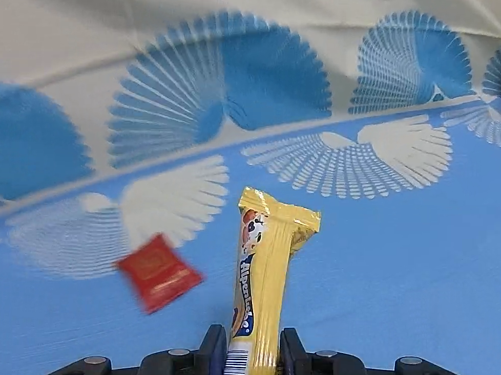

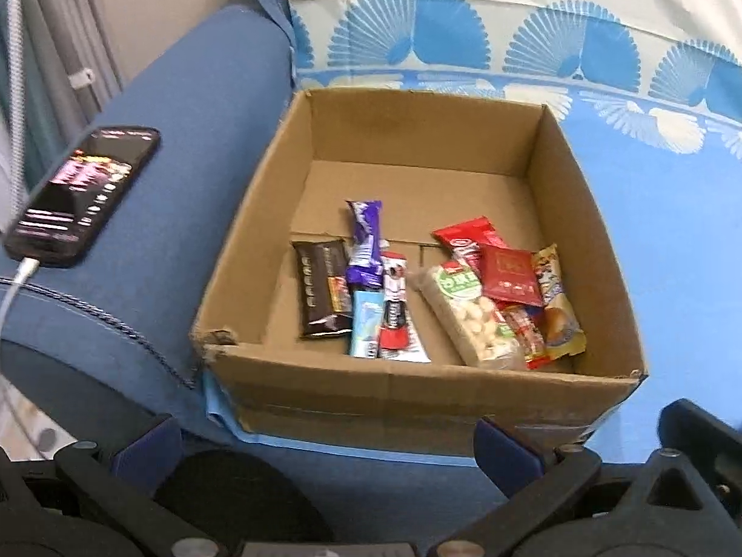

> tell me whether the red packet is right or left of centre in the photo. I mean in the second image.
right
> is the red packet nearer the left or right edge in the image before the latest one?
left
